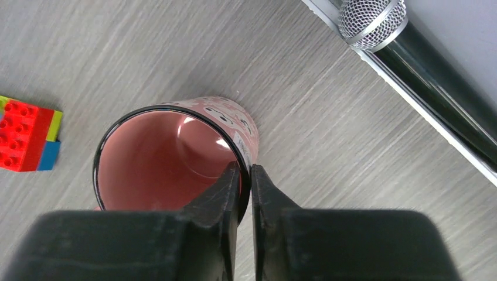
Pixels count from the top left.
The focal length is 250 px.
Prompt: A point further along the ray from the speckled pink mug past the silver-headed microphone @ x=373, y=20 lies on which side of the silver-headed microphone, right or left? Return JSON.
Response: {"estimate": "right"}

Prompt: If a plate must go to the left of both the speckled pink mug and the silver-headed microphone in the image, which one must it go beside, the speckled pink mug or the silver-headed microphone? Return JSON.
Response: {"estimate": "the speckled pink mug"}

